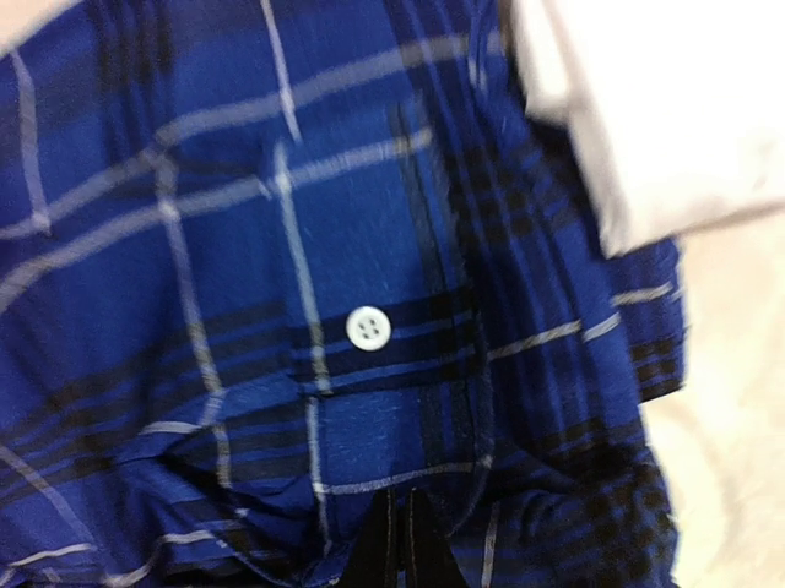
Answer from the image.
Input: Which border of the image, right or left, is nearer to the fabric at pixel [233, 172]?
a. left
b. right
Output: a
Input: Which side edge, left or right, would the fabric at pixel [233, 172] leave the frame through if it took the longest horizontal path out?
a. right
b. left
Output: a
